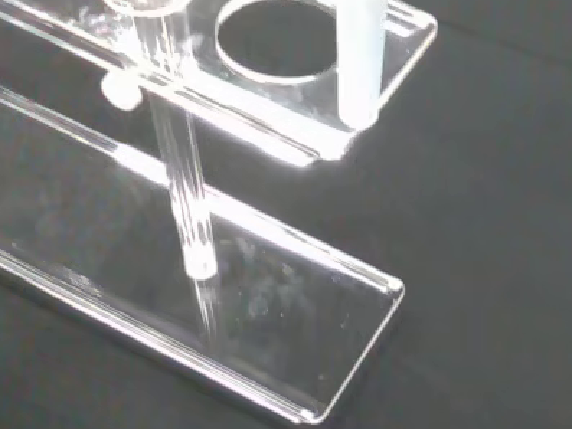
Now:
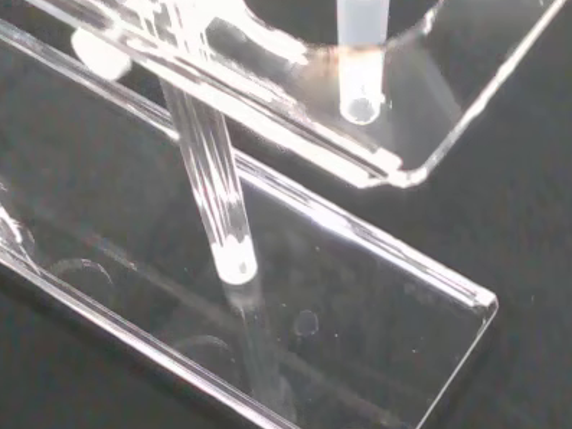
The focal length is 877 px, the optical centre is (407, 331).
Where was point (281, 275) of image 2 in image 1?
[237, 272]
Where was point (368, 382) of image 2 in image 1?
[307, 349]
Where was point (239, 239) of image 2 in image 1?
[204, 243]
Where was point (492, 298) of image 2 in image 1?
[400, 285]
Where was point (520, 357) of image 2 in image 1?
[424, 327]
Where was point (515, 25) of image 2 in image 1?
[395, 64]
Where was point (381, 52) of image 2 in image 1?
[312, 81]
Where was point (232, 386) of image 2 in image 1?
[201, 356]
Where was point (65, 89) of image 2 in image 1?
[52, 137]
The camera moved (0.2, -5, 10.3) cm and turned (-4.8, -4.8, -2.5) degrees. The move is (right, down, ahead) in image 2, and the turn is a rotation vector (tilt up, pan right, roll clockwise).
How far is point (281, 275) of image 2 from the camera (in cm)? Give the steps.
Same point in image 1: (237, 272)
Lens distortion: small
Corrected for the turn = (237, 272) rotated by (4.8, 4.8, 2.5) degrees = (315, 193)
Parallax in y = 193 - 275 = -82 px
Pixels from centre = 193 - 331 = -138 px
Depth = (focal length * move down - pixels from centre * move ahead) / parallax = (877 * (-5) - (-138) * 10.3) / (-82) = (-4385 - (-1421.4)) / (-82) = -2963.6 / (-82) = 36.1 cm
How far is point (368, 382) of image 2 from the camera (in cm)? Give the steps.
Same point in image 1: (307, 349)
Lens distortion: small
Corrected for the turn = (307, 349) rotated by (4.8, 4.8, 2.5) degrees = (382, 273)
Parallax in y = 273 - 382 = -109 px
Pixels from centre = 273 - 331 = -58 px
Depth = (focal length * move down - pixels from centre * move ahead) / parallax = (877 * (-5) - (-58) * 10.3) / (-109) = (-4385 - (-597.4)) / (-109) = -3787.6 / (-109) = 34.7 cm
